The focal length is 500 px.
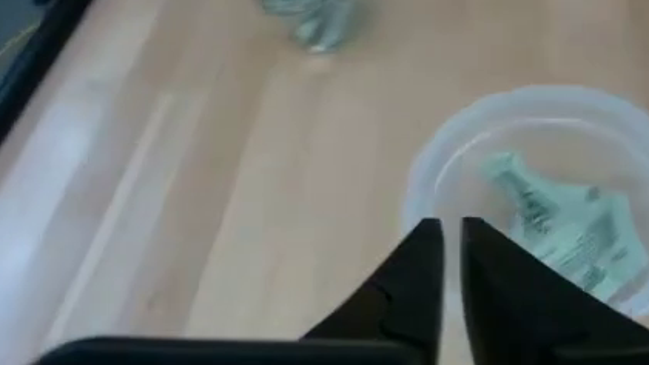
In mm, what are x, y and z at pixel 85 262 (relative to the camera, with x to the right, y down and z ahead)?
(-146, 49, 332)

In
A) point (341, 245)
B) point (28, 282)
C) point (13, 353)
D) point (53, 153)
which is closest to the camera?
point (341, 245)

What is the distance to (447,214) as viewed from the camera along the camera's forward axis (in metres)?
0.219

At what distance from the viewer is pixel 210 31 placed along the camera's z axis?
0.416m

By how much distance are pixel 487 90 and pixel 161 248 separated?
0.704 ft

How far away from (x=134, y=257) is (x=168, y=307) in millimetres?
47

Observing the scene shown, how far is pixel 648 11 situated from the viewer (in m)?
0.260

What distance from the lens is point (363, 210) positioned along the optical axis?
27.1 centimetres

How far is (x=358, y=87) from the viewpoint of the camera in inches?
12.55

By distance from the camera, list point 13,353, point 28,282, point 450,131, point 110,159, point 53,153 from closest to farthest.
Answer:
point 450,131 < point 13,353 < point 28,282 < point 110,159 < point 53,153

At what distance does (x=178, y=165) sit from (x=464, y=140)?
0.672 ft

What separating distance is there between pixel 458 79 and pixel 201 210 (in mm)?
175

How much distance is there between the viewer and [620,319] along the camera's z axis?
0.059 m

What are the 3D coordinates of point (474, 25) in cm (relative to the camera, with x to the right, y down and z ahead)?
(9.7, -10.1, 30.8)

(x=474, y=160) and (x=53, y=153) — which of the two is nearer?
(x=474, y=160)

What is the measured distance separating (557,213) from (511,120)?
4.6cm

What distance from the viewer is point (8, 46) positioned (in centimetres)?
261.4

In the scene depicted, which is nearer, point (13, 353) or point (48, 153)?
point (13, 353)

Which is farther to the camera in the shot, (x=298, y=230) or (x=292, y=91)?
(x=292, y=91)

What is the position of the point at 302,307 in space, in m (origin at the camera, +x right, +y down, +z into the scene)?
(-0.010, 0.062, 0.256)

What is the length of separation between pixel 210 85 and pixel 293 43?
0.228ft

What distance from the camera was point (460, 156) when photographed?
218 millimetres

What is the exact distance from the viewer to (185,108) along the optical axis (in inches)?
14.72
